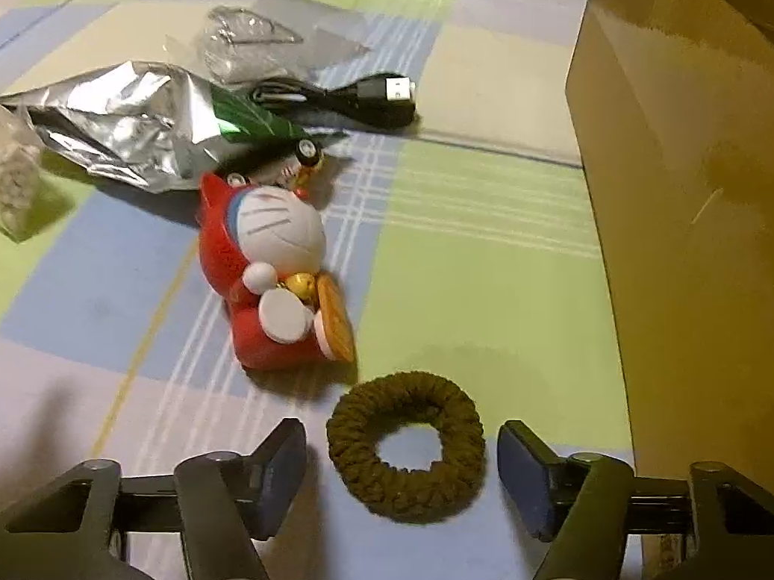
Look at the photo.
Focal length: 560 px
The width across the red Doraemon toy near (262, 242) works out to four centimetres.
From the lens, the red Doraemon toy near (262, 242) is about seventeen centimetres away.
